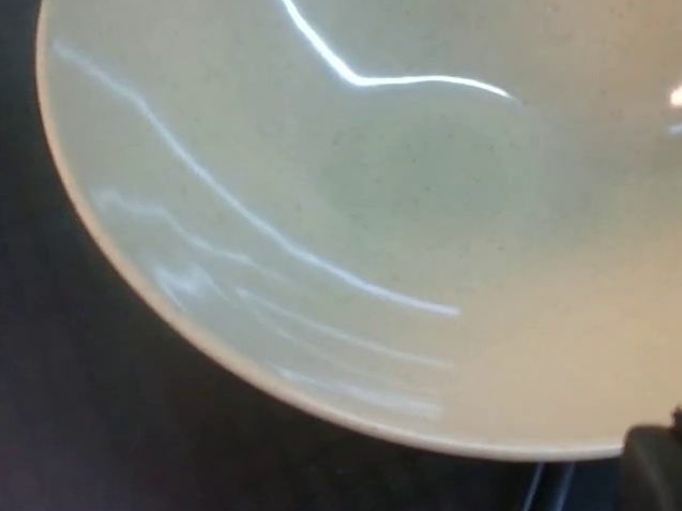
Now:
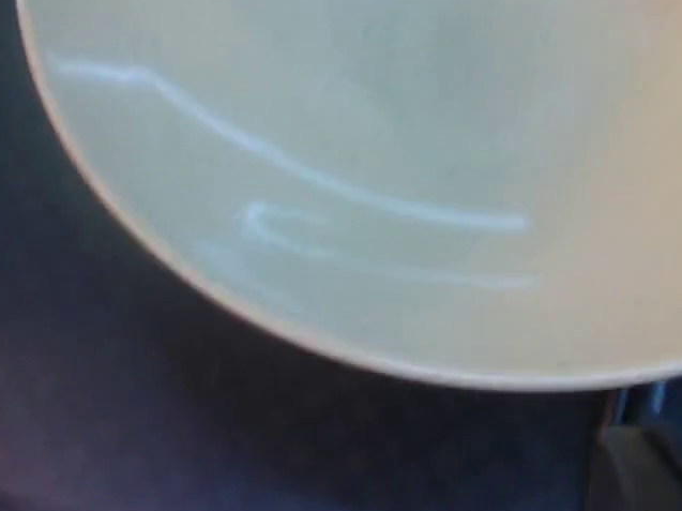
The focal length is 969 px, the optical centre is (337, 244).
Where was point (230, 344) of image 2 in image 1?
[161, 406]
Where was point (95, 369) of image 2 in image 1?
[20, 412]
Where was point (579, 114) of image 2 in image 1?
[521, 240]
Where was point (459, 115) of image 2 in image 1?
[412, 224]
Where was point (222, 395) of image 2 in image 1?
[144, 455]
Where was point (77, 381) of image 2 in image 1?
out of view
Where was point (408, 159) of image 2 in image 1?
[360, 255]
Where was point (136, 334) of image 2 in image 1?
[68, 384]
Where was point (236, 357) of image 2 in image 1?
[164, 419]
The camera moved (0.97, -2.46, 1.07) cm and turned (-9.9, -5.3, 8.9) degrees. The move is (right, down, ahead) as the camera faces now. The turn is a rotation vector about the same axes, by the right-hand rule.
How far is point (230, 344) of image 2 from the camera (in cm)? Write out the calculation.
Match in image 1: (161, 406)
Lens distortion: small
Corrected for the turn = (161, 406) rotated by (9.9, 5.3, -8.9) degrees = (268, 254)
Disparity in y = 254 - 344 = -90 px
Pixels from centre = 254 - 244 = 10 px
Depth = (focal length × move down - pixels from centre × move ahead) / disparity = (969 × (-2.46) - 10 × 1.07) / (-90) = (-2383.74 - 10.7) / (-90) = -2394.44 / (-90) = 26.6 cm
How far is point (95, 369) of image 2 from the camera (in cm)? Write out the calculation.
Match in image 1: (20, 412)
Lens distortion: small
Corrected for the turn = (20, 412) rotated by (9.9, 5.3, -8.9) degrees = (137, 280)
Disparity in y = 280 - 369 = -89 px
Pixels from centre = 280 - 244 = 36 px
Depth = (focal length × move down - pixels from centre × move ahead) / disparity = (969 × (-2.46) - 36 × 1.07) / (-89) = (-2383.74 - 38.52) / (-89) = -2422.26 / (-89) = 27.2 cm
